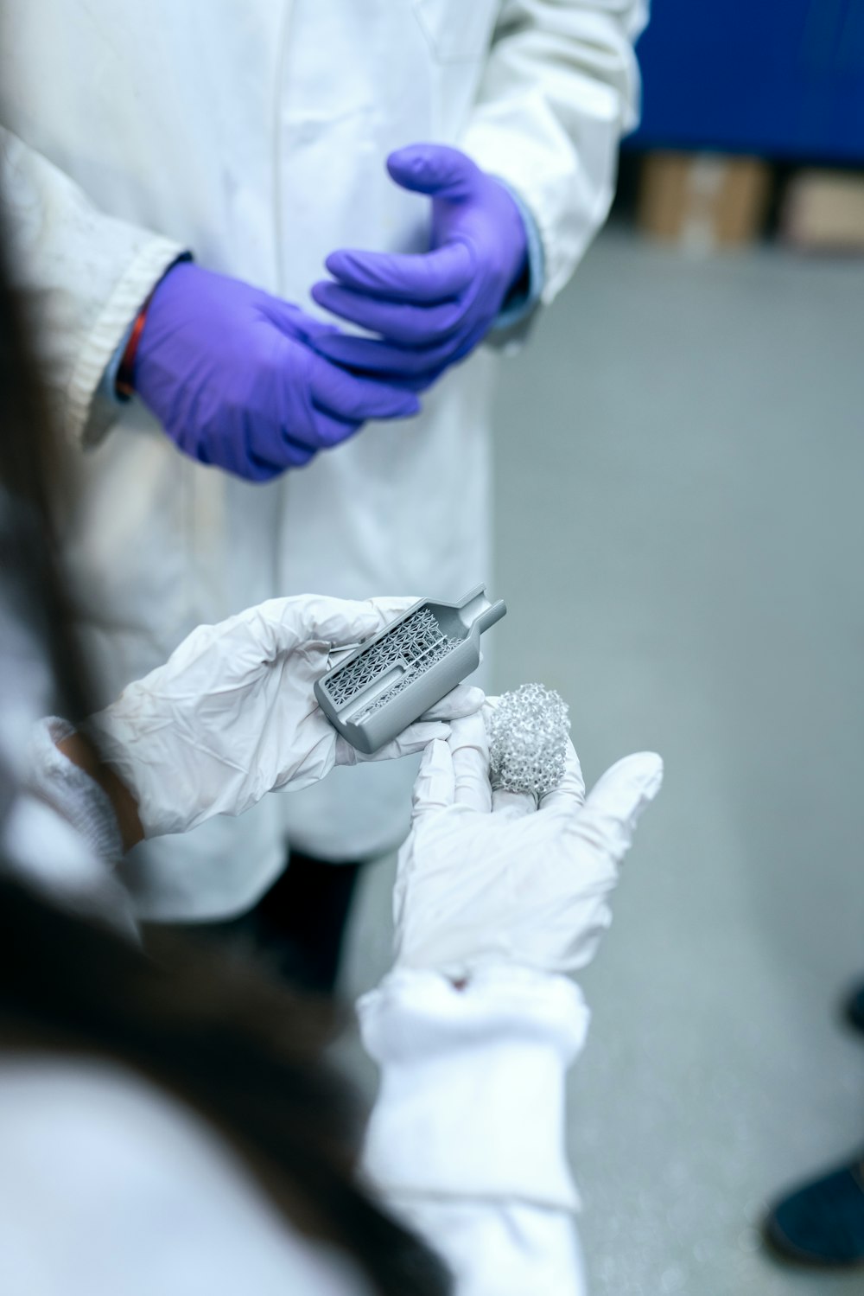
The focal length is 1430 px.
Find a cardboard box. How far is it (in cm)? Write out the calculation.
Position in the image: (703, 199)
Edge pixels: (638, 196), (768, 201)
Apparent size = sqrt((768 - 638)**2 + (201 - 196)**2) = 130 px
Physical size ~ 31.2 cm
Depth = focal length * physical size / apparent size = 1430 * 31.2 / 130 = 343.2 cm
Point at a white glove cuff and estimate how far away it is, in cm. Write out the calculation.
Position in the image: (472, 1085)
Edge pixels: (472, 979), (474, 1197)
Apparent size = sqrt((474 - 472)**2 + (1197 - 979)**2) = 218 px
Physical size ~ 9.0 cm
Depth = focal length * physical size / apparent size = 1430 * 9.0 / 218 = 59.0 cm
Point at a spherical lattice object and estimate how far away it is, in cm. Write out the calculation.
Position in the image: (529, 740)
Edge pixels: (524, 791), (534, 685)
Apparent size = sqrt((534 - 524)**2 + (791 - 685)**2) = 106 px
Physical size ~ 4.8 cm
Depth = focal length * physical size / apparent size = 1430 * 4.8 / 106 = 64.8 cm
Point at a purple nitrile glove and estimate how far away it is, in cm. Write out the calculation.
Position in the image: (249, 376)
Edge pixels: (145, 327), (402, 418)
Apparent size = sqrt((402 - 145)**2 + (418 - 327)**2) = 273 px
Physical size ~ 17.1 cm
Depth = focal length * physical size / apparent size = 1430 * 17.1 / 273 = 89.6 cm
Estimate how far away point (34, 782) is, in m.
0.626
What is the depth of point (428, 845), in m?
0.642
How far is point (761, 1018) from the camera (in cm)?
131.3
